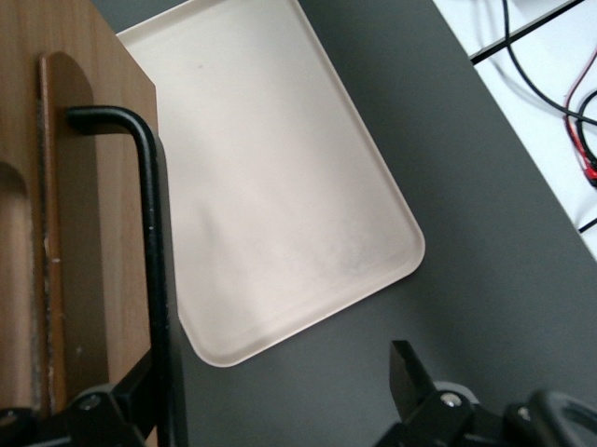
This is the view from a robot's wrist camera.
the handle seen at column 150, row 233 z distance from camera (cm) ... 13
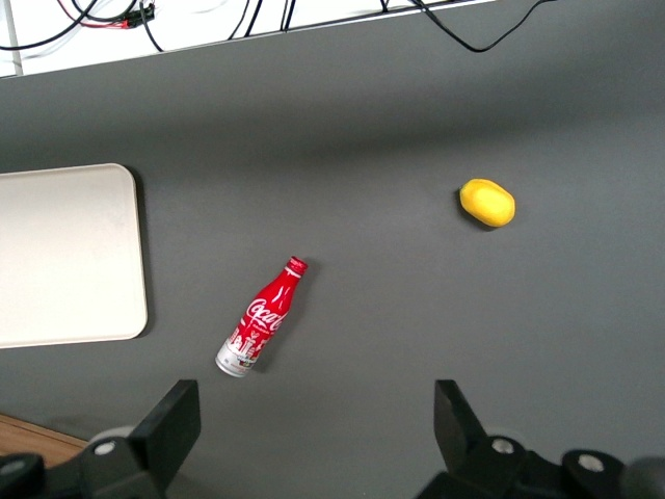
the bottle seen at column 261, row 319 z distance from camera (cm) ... 56
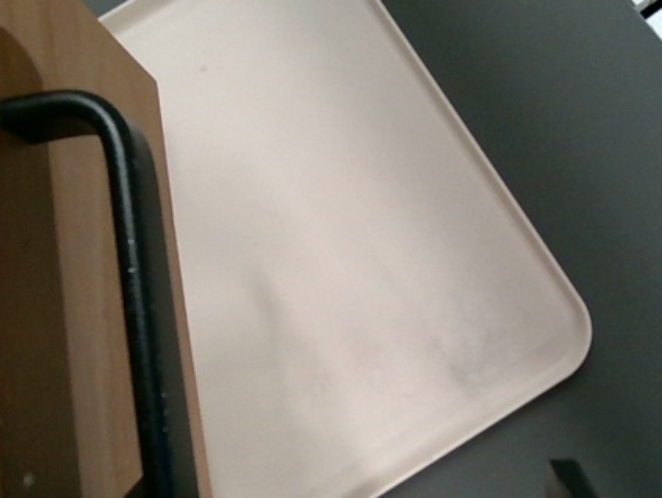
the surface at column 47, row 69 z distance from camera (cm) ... 19
